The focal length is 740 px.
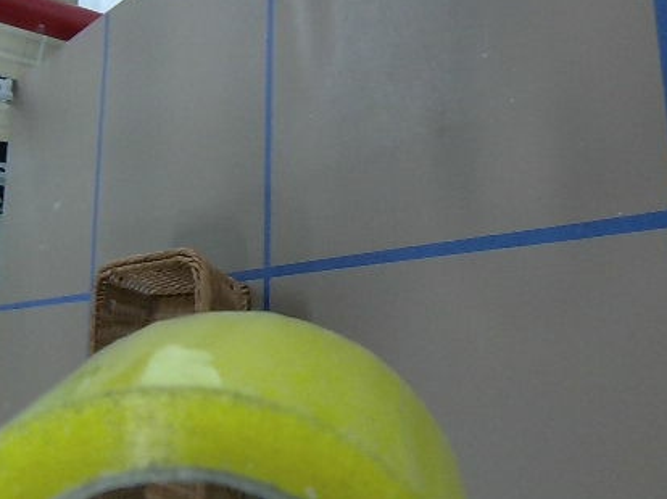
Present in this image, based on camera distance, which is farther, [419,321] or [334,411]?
[419,321]

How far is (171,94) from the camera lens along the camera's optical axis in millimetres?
881

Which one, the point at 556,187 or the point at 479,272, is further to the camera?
the point at 479,272

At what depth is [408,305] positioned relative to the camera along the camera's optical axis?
555mm

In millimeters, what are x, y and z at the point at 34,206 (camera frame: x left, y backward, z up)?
(474, -1208, 69)

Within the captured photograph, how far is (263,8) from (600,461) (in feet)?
1.750

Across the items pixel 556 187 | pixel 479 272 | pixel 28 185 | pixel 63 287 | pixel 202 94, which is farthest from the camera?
pixel 28 185

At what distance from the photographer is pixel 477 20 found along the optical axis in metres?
0.524

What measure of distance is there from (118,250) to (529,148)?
62.3 cm

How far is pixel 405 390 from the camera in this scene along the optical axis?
0.444ft

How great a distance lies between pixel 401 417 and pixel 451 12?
0.476 m

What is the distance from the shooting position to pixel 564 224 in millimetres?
456

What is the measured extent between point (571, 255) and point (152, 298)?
20.60 inches

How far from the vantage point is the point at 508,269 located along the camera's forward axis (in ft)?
1.596

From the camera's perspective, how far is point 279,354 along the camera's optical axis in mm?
117

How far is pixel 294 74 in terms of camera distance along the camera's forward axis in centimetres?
69.4

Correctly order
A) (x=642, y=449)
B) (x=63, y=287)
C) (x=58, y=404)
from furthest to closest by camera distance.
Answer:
(x=63, y=287), (x=642, y=449), (x=58, y=404)

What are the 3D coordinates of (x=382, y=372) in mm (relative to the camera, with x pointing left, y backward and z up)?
(-9, -133, -22)

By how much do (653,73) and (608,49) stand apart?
0.036 metres

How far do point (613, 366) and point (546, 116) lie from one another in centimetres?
16.2

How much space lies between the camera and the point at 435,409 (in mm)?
524

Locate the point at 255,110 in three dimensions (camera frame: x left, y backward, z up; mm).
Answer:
(78, -740, 139)

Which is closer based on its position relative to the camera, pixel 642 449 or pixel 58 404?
pixel 58 404
